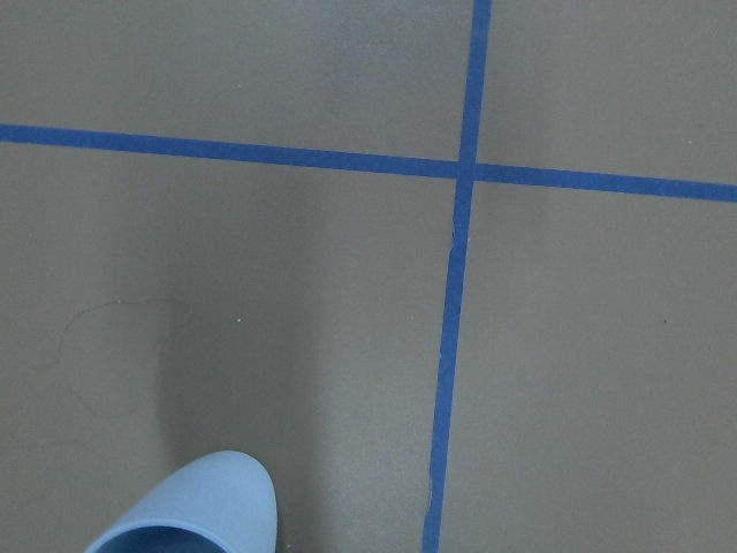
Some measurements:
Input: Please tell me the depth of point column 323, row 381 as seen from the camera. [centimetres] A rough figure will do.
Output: 32 centimetres, roughly.
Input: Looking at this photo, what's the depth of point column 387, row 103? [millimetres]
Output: Close to 310 millimetres.
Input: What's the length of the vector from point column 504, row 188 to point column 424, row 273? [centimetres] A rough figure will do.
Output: Around 7 centimetres, point to point.
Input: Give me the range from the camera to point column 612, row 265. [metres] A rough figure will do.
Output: Close to 0.32 metres.
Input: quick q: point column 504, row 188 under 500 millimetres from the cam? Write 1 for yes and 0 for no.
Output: 1
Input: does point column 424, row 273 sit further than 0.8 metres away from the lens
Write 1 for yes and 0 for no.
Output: 0
